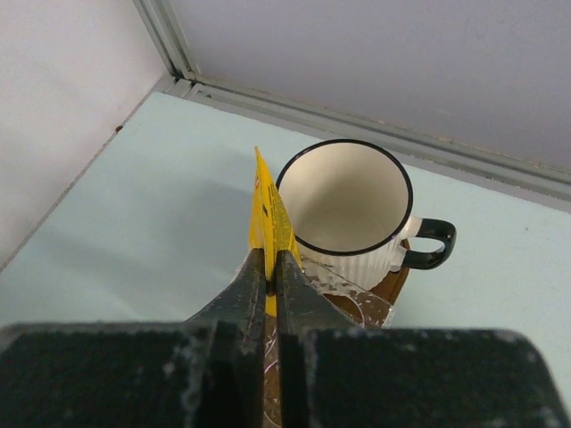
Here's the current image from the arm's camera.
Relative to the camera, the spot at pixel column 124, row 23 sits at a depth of 0.473 m.
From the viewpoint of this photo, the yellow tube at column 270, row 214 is 0.143 m away.
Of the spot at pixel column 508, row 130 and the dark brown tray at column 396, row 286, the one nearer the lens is the dark brown tray at column 396, row 286.
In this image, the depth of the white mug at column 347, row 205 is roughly 0.308 m.
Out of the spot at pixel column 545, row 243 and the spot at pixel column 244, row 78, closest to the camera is the spot at pixel column 545, row 243.
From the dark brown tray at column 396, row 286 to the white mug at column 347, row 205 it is 0.077 m.
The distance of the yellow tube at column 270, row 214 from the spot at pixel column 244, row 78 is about 0.432 m.
